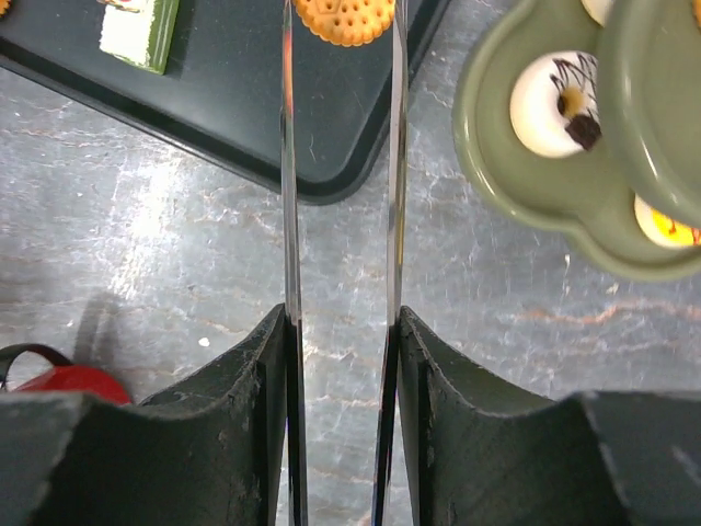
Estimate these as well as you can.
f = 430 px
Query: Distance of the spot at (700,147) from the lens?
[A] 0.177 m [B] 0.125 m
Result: [A] 0.177 m
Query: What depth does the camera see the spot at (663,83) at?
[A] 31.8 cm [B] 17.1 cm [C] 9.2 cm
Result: [B] 17.1 cm
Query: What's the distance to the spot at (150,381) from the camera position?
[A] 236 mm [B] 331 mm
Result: [B] 331 mm
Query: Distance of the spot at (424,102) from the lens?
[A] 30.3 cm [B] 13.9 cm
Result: [A] 30.3 cm
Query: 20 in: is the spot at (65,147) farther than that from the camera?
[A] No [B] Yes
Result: [A] No
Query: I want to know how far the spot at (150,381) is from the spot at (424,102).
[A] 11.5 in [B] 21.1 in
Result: [A] 11.5 in
